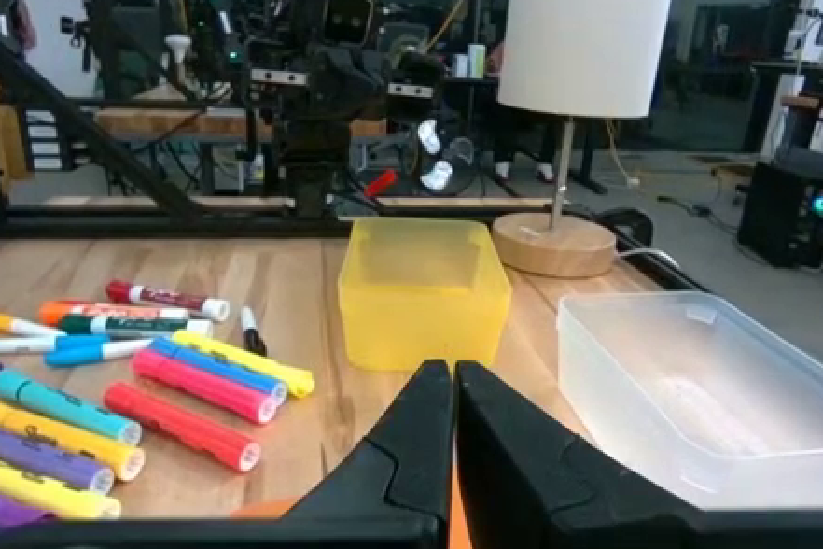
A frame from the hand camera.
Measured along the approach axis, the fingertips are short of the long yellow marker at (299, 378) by 10.7 in.
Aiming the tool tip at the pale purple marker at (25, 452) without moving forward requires 8.6 in to the left and 5.7 in down.
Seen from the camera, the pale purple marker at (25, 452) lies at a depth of 13.0 in.
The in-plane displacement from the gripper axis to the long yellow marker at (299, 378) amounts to 3.3 in to the left and 5.8 in down.
